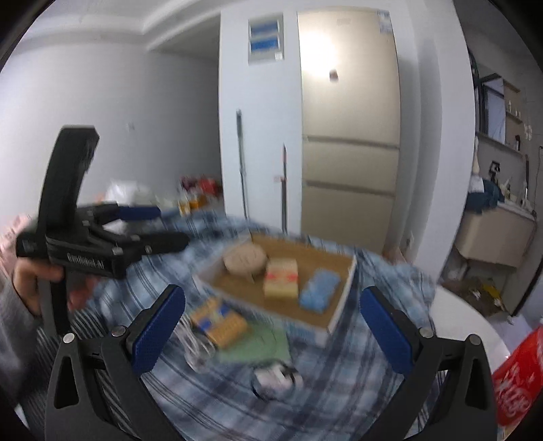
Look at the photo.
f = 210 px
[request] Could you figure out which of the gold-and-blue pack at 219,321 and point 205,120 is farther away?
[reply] point 205,120
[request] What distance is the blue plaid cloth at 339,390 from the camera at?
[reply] around 18.5cm
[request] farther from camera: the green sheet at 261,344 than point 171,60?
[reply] no
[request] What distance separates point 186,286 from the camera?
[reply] around 36.8cm
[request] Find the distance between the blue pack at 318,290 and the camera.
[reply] around 32.0cm
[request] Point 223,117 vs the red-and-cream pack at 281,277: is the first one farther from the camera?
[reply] yes
